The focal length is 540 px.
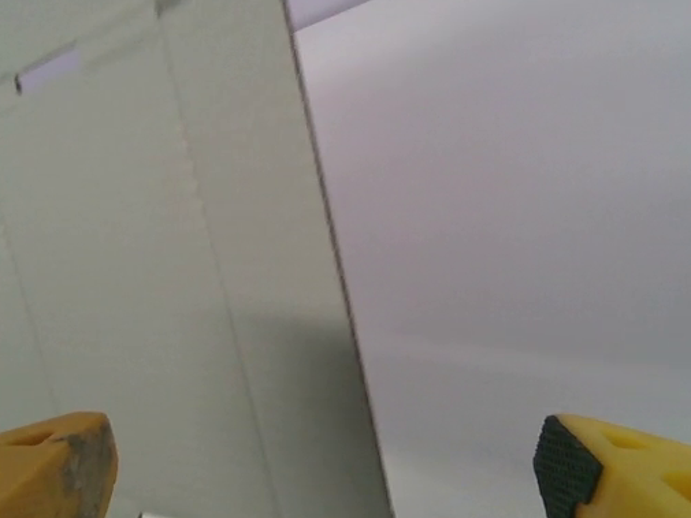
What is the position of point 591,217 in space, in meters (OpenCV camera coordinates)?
(0.150, -0.025, 0.331)

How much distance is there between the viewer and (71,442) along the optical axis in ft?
0.265

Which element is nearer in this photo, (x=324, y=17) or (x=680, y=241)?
(x=680, y=241)

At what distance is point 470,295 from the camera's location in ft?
1.173

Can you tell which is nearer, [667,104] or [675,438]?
[675,438]

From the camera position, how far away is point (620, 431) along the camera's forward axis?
0.086 meters

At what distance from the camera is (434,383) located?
34.4 centimetres

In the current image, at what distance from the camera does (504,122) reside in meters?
0.409

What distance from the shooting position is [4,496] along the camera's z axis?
65mm

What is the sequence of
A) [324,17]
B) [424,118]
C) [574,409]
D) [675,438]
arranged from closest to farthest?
[675,438], [574,409], [424,118], [324,17]

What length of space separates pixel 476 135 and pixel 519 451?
0.779 ft

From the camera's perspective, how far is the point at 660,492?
68 millimetres

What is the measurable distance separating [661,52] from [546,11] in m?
0.116

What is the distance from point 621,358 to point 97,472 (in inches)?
10.62

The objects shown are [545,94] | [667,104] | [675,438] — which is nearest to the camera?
[675,438]

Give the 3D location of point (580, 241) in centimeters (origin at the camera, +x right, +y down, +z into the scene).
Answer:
(14.2, -1.1, 32.8)

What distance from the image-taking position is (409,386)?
35.4 centimetres

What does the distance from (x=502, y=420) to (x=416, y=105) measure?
290 millimetres

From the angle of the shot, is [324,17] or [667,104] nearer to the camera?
[667,104]

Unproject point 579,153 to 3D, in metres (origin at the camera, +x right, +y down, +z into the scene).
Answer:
(0.155, -0.070, 0.357)

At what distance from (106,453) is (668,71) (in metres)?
0.385

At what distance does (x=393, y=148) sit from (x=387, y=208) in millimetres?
66

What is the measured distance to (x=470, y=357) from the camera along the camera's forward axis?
33.7 cm
